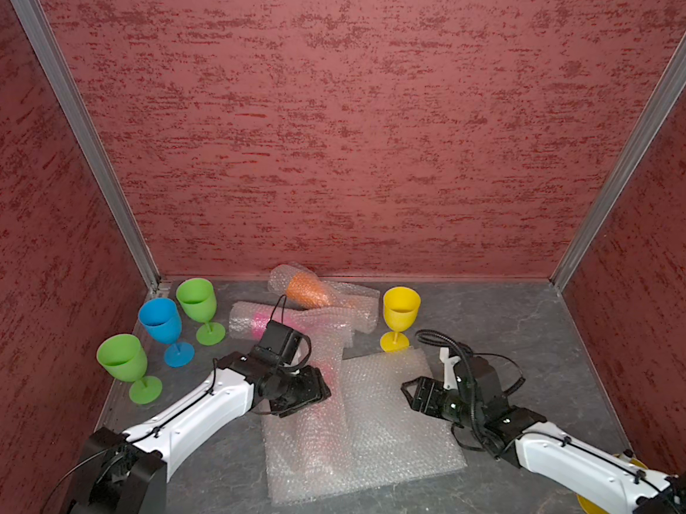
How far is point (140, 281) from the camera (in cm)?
121.4
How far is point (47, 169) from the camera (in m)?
0.820
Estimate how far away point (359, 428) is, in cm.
92.8
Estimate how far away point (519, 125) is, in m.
0.911
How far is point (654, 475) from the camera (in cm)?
47.6
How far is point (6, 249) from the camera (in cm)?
71.8
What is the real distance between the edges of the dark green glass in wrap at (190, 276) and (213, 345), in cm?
19.7
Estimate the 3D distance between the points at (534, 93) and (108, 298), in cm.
105.8
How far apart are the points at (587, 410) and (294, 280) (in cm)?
76.6
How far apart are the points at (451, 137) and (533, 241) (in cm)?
41.2
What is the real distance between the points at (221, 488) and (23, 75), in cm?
85.1
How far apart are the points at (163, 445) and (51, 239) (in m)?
0.599
